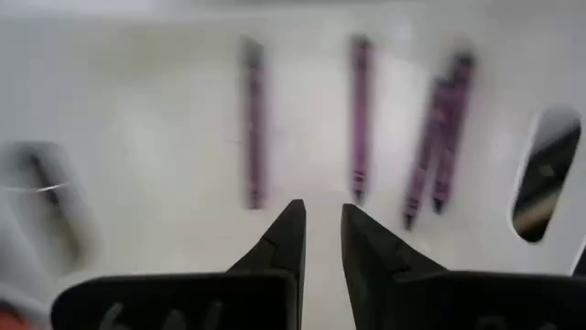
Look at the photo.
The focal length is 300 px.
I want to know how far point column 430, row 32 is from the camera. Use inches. 5.3 in.
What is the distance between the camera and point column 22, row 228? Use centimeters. 17.8 cm.
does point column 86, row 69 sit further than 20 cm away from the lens No.
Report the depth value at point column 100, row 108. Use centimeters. 14.7 cm.
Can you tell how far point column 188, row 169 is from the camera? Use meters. 0.162 m.
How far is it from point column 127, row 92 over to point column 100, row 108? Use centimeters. 1.8 cm.
